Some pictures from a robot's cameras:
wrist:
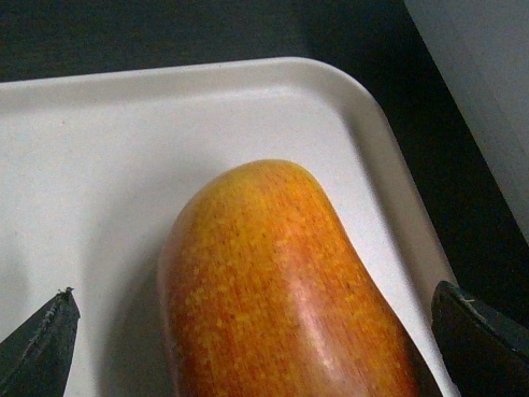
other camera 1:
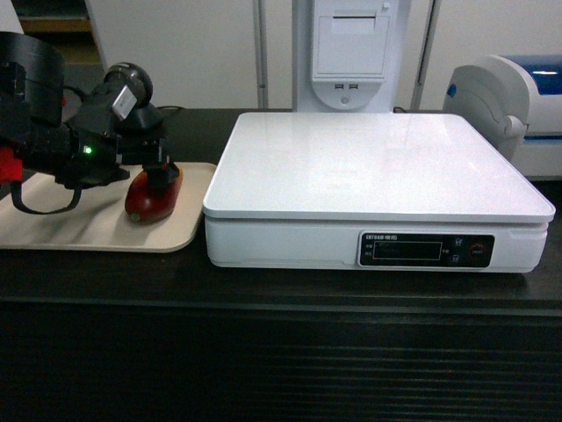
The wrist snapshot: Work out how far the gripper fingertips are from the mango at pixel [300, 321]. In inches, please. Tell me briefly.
0.7 inches from the fingertips.
